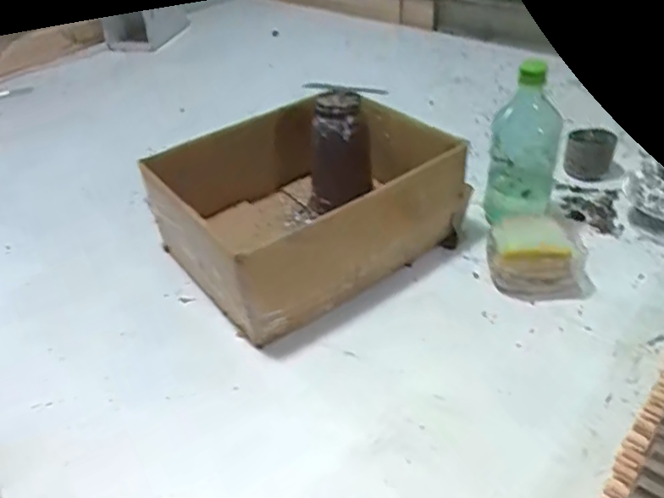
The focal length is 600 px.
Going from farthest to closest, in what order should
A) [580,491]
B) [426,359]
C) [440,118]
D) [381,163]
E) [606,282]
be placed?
[440,118]
[381,163]
[606,282]
[426,359]
[580,491]

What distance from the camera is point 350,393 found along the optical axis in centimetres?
58.0

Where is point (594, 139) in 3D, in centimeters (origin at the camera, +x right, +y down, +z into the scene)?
(38.2, -16.0, 87.2)

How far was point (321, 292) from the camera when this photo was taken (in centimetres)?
64.6

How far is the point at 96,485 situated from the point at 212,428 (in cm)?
10.7

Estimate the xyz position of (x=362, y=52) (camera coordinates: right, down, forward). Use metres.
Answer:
(0.075, -0.476, 1.446)

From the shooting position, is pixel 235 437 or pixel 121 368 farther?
pixel 121 368

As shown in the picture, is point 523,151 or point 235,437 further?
point 523,151

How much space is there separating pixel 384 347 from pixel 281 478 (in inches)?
6.86

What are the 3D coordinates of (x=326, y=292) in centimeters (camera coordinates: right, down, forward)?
(-0.6, 4.7, 64.9)

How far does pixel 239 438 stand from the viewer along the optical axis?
1.810ft

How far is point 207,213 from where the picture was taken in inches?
31.37

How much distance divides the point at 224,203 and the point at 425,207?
10.91 inches

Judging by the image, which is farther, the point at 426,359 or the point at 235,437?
the point at 426,359

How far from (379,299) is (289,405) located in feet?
0.56

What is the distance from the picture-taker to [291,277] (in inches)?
23.66

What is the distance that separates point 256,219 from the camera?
78.1cm

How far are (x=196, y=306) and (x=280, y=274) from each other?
0.16 metres

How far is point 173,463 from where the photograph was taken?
0.53m

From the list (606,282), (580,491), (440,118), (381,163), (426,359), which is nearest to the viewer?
(580,491)

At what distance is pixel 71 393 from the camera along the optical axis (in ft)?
1.96

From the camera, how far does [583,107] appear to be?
3.348ft

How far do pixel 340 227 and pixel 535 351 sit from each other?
23.8cm
